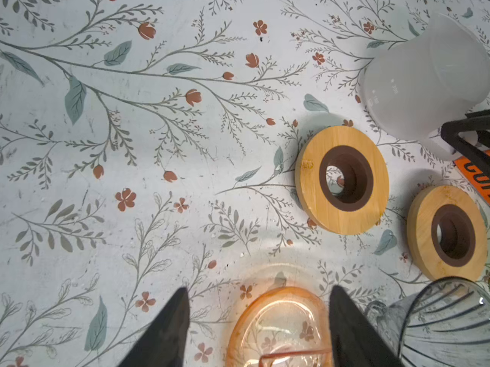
Would a person facing the camera need to reach to their right to get the jug at pixel [426, 80]?
=> no
A crop window starts centred on the image; to move it farther from the jug at pixel [426, 80], should it slide left or right?
=> left
